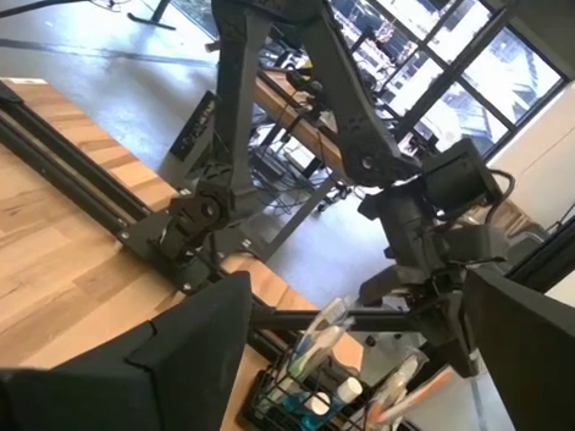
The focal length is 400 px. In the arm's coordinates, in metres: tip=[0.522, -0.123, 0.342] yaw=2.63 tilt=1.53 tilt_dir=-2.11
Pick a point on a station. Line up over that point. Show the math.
Station: at (299, 401)
Where the gripper would land: below the picture
Offset right in the picture ≈ 0.164 m
Offset up in the picture ≈ 0.237 m
Picture right, in the arm's axes = (cos(yaw), sin(yaw)) = (cos(2.63), sin(2.63)) = (-0.872, 0.490)
Picture up, in the arm's axes = (-sin(yaw), cos(yaw)) = (-0.490, -0.872)
Move = offset right × picture right + offset up × picture up = 0.164 × (-0.872, 0.490) + 0.237 × (-0.490, -0.872) = (-0.259, -0.126) m
Goal = tip + move = (0.522, -0.123) + (-0.259, -0.126) = (0.263, -0.249) m
Length of the move = √((-0.259)² + (-0.126)²) = 0.288 m
Lined up to begin with (within 0.02 m)? 0.288 ≥ 0.02, so no
